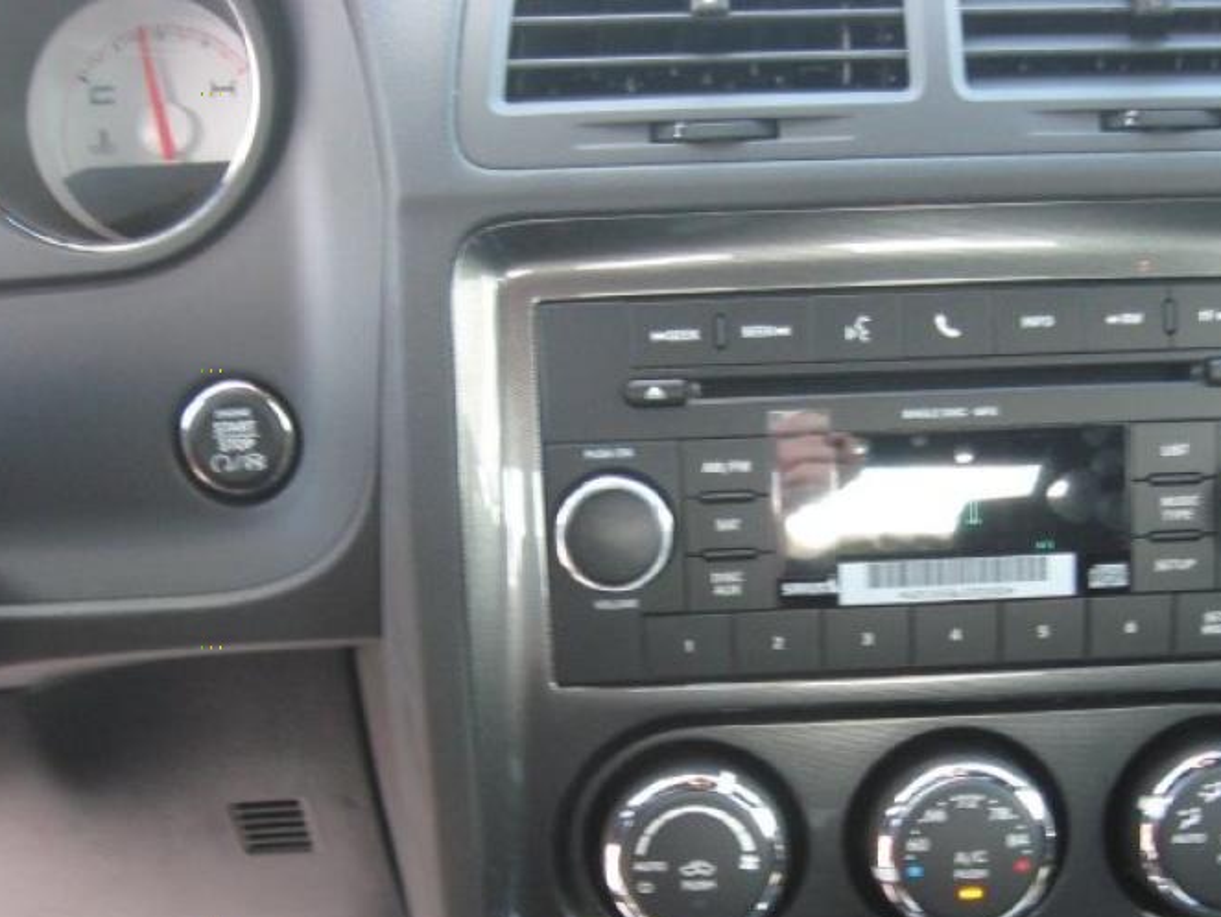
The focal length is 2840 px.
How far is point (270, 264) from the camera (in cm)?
73.3
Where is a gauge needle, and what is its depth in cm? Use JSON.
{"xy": [155, 98], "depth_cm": 76.0}
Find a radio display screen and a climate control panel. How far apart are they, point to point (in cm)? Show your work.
Radio display screen: pixel (947, 513), depth ≈ 69.3 cm
Climate control panel: pixel (954, 842), depth ≈ 69.0 cm
Difference in the image plane ≈ 8.0 cm
Depth difference = 69.3 - 69.0 = 0.3 cm
Distance = √(difference in the image plane² + depth difference²) = √(8.0² + 0.3²) = 8.0 cm
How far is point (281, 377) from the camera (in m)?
0.732
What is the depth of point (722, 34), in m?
0.692
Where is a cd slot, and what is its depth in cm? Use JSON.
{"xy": [941, 379], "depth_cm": 68.8}
